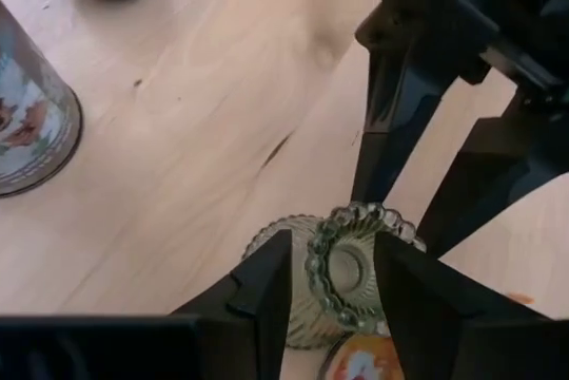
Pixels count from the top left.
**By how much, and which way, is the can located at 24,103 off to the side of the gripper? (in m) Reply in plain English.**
The horizontal offset in the image from the tool tip to the can located at 24,103 is 0.117 metres left.

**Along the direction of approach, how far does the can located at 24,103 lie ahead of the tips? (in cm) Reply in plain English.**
Counting only the direction the gripper points, the can located at 24,103 is ahead of the jaw tips by 3.6 centimetres.

